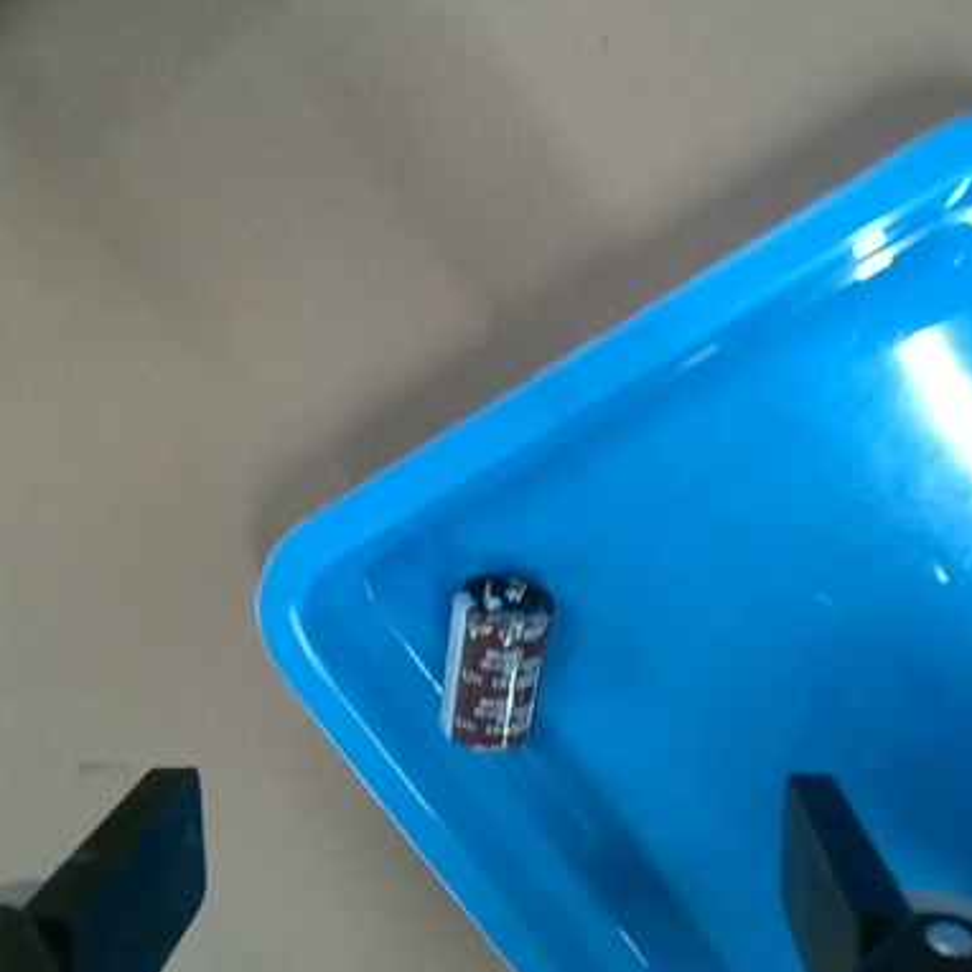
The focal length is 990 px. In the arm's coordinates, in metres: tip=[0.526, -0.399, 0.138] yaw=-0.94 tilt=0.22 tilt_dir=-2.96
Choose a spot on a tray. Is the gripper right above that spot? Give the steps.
Tray: pixel (917, 512)
Spot straight below the gripper: (567, 524)
Gap right in the picture ≈ 0.102 m
Gap up in the picture ≈ 0.006 m
Picture right, in the arm's axes = (cos(yaw), sin(yaw)) = (cos(-0.94), sin(-0.94)) = (0.590, -0.808)
Picture up, in the arm's axes = (-sin(yaw), cos(yaw)) = (0.808, 0.590)
Move = gap right × picture right + gap up × picture up = 0.102 × (0.590, -0.808) + 0.006 × (0.808, 0.590) = (0.065, -0.079) m
Target = tip + move = (0.526, -0.399) + (0.065, -0.079) = (0.591, -0.478) m
Distance to move = √(0.065² + (-0.079)²) = 0.102 m
Lined up (within 0.02 m)? 0.102 ≥ 0.02, so no
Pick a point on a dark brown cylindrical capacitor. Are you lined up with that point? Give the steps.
Dark brown cylindrical capacitor: pixel (499, 609)
Spot straight below the gripper: (567, 524)
Gap right in the picture ≈ -0.017 m
Gap up in the picture ≈ -0.017 m
Picture right, in the arm's axes = (cos(yaw), sin(yaw)) = (cos(-0.94), sin(-0.94)) = (0.590, -0.808)
Picture up, in the arm's axes = (-sin(yaw), cos(yaw)) = (0.808, 0.590)
Move = gap right × picture right + gap up × picture up = -0.017 × (0.590, -0.808) + (-0.017) × (0.808, 0.590) = (-0.024, 0.004) m
Target = tip + move = (0.526, -0.399) + (-0.024, 0.004) = (0.502, -0.395) m
Distance to move = √((-0.024)² + 0.004²) = 0.024 m
Lined up (within 0.02 m)? 0.024 ≥ 0.02, so no
